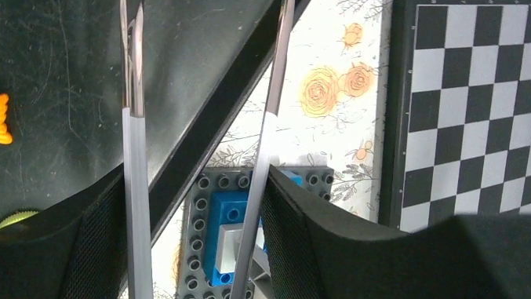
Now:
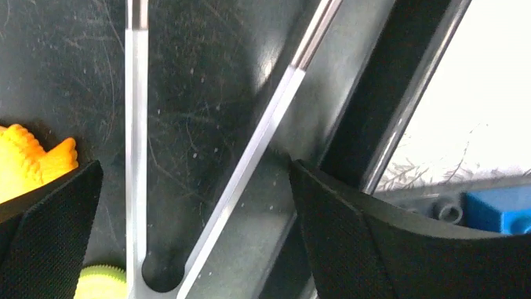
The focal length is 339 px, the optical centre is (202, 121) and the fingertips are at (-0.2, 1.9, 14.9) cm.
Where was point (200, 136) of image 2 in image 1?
[106, 113]
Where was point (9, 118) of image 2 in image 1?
out of view
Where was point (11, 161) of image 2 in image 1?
out of view
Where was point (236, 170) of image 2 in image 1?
[126, 141]
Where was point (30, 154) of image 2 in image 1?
out of view
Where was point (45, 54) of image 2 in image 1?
out of view
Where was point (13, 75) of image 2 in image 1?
out of view
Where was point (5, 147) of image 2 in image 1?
out of view
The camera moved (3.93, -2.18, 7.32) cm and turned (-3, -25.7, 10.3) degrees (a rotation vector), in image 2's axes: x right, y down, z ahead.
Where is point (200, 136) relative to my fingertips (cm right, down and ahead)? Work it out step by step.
In image 1: (106, 113)
Lens distortion: small
With the camera's turn undone = (106, 113) rotated by (3, 25.7, -10.3) degrees = (259, 99)
Disparity in x = 259 − 200 = 59 px
Pixels from centre = 259 − 202 = 57 px
Depth = (focal length × move right − pixels from centre × move ahead) / disparity = (339 × 3.93 − 57 × 7.32) / 59 = (1332.27 − 417.24) / 59 = 915.03 / 59 = 15.5 cm
Right of the camera = (x − centre x) × depth / focal length = (200 − 202) × 15.5 / 339 = -0.1 cm
Down from the camera = (y − centre y) × depth / focal length = (136 − 121) × 15.5 / 339 = 0.7 cm
From the fingertips = (right, down, depth) − fingertips = (-0.1, 0.7, 15.5) − (-0.2, 1.9, 14.9) = (0.1, -1.2, 0.6) cm
Between the fingers? maybe
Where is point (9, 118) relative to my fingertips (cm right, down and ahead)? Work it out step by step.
In image 1: out of view, so can't triangulate
Estimated depth ≈ 15.8 cm
Right of the camera = (x − centre x) × depth / focal length = (9 − 202) × 15.8 / 339 = -9.0 cm
Down from the camera = (y − centre y) × depth / focal length = (118 − 121) × 15.8 / 339 = -0.1 cm
From the fingertips = (right, down, depth) − fingertips = (-9.0, -0.1, 15.8) − (-0.2, 1.9, 14.9) = (-8.8, -2.0, 0.9) cm
Between the fingers? no
